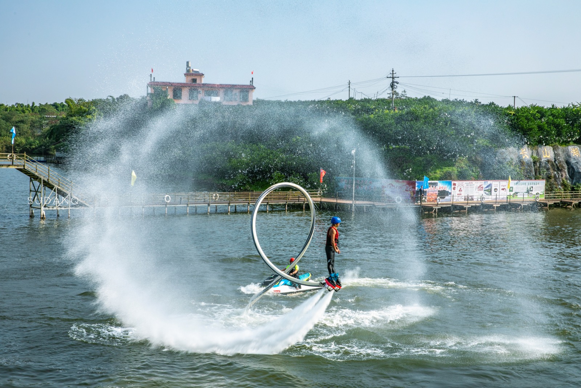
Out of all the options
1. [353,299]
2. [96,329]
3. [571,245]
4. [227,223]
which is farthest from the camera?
[227,223]

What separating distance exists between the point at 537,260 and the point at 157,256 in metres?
29.4

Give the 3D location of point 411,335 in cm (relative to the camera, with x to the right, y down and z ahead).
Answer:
(524, 609, 2109)

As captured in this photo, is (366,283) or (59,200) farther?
(59,200)

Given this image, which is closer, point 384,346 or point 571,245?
point 384,346

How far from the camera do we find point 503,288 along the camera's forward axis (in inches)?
1137

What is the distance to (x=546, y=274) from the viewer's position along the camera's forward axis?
3325 cm

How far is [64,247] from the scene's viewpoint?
39.7 metres

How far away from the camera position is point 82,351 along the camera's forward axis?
19578 mm

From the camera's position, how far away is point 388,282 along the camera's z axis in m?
29.7

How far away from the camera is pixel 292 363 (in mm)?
18750

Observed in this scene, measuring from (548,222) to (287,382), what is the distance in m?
55.2

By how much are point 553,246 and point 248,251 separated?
91.8 feet

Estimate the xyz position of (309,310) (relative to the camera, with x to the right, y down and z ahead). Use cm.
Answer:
(84, 515, 2162)

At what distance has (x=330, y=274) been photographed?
19.3m

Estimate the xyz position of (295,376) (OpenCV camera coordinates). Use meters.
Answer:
(0.17, 6.67, 17.81)

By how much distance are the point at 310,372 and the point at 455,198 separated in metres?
58.6

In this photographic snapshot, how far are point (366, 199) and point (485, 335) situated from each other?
162 ft

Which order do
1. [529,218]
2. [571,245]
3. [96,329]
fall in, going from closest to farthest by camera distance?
1. [96,329]
2. [571,245]
3. [529,218]

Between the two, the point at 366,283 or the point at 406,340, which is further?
the point at 366,283

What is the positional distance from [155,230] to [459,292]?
104ft

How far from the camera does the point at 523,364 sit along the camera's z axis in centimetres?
1855

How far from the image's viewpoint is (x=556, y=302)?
26469 millimetres
